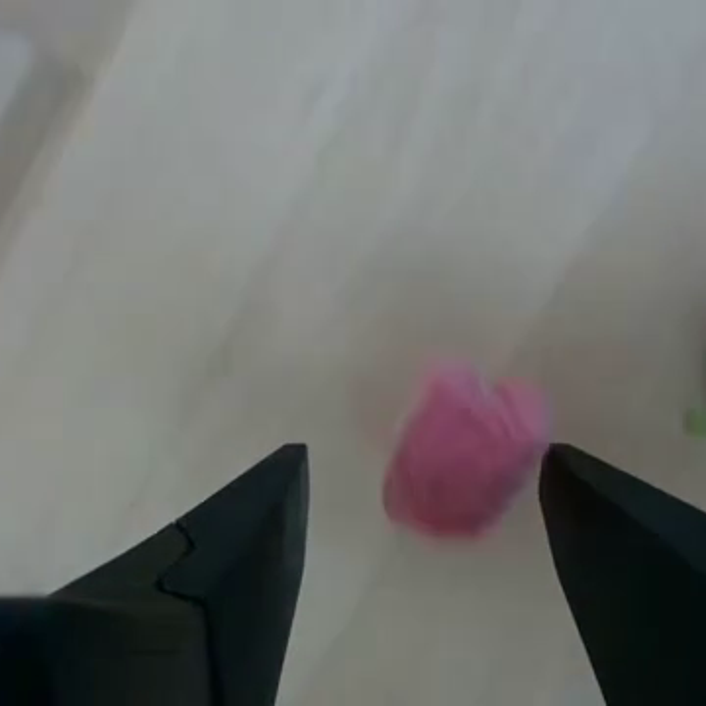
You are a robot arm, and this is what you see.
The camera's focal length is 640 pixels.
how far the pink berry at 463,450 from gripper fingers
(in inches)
0.4 in
